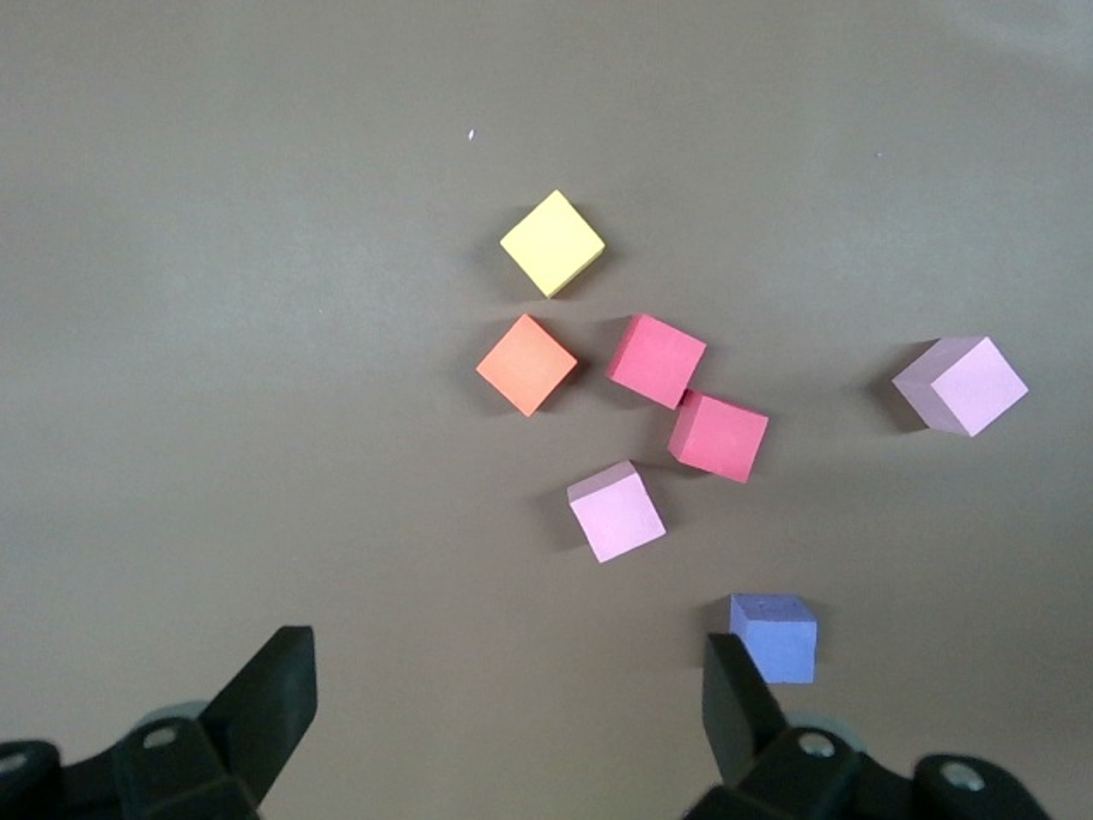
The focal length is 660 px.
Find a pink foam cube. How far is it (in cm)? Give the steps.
Location: (719, 434)
Edge pixels: (677, 423), (758, 450)
Size in pixels = √((758 - 677)² + (450 - 423)²) = 85 px
Physical size ≈ 7.2 cm
Distance = focal length × physical size / size in pixels = 660 × 7.2 / 85 = 55.9 cm
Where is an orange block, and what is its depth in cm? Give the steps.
Location: (525, 366)
Edge pixels: (502, 392), (551, 337)
Size in pixels = √((551 - 502)² + (392 - 337)²) = 74 px
Physical size ≈ 6.1 cm
Distance = focal length × physical size / size in pixels = 660 × 6.1 / 74 = 54.4 cm
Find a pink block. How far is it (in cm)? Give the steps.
Location: (654, 363)
Edge pixels: (621, 343), (690, 377)
Size in pixels = √((690 - 621)² + (377 - 343)²) = 77 px
Physical size ≈ 6.4 cm
Distance = focal length × physical size / size in pixels = 660 × 6.4 / 77 = 54.9 cm
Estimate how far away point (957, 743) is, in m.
0.653
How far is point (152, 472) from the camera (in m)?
0.620
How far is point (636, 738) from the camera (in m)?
0.654
